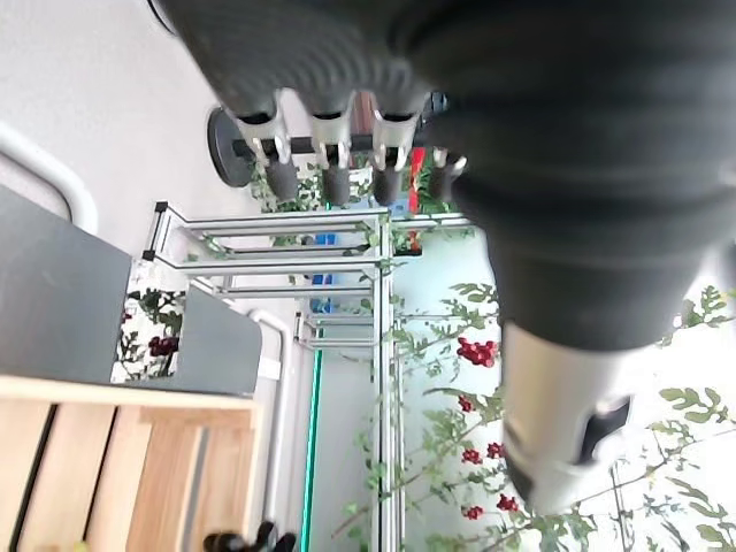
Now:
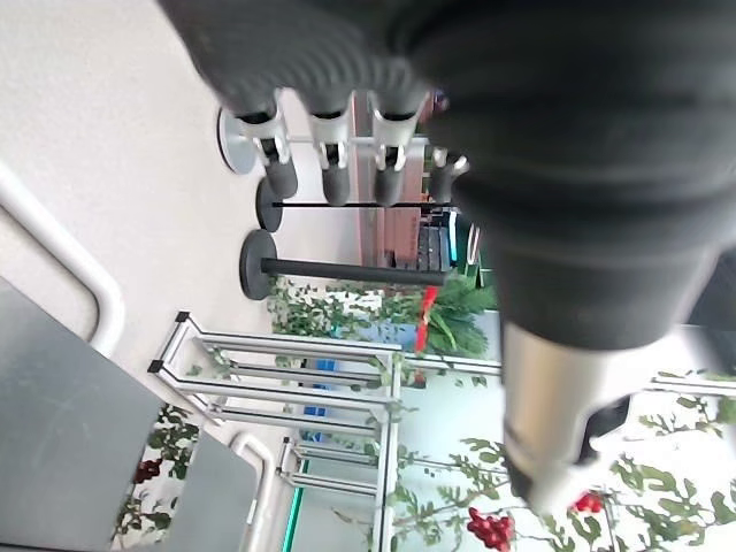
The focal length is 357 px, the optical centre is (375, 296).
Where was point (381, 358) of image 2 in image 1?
[368, 222]
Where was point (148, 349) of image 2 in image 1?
[135, 240]
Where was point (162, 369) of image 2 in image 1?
[156, 258]
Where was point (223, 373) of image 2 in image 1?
[221, 258]
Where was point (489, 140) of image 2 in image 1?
on the gripper
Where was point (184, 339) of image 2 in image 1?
[170, 229]
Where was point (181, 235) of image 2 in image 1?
[130, 113]
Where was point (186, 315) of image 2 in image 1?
[165, 205]
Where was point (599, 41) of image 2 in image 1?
on the gripper
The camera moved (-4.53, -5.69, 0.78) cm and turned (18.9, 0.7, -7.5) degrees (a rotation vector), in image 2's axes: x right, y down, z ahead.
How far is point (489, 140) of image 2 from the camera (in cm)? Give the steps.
In image 1: it moves with the camera, so can't triangulate
Estimated depth ~ 6.5 cm
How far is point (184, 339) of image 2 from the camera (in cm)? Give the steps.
In image 1: (170, 229)
Lens distortion: small
Corrected for the turn = (170, 229) rotated by (-18.9, -0.7, 7.5) degrees = (171, 321)
Parallax in y = 321 - 339 = -18 px
Pixels from centre = 321 - 296 = 25 px
Depth = (focal length * move down - pixels from centre * move ahead) / parallax = (357 * (-5.69) - 25 * 0.78) / (-18) = (-2031.33 - 19.5) / (-18) = -2050.83 / (-18) = 113.9 cm
